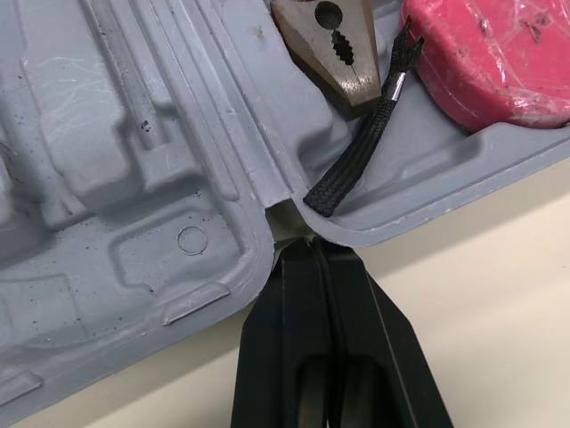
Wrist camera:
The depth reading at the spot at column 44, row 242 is 9 cm.
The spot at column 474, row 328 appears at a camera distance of 11 cm.
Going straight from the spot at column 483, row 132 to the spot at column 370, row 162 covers 3 cm.
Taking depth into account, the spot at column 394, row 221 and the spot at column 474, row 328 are 5 cm apart.
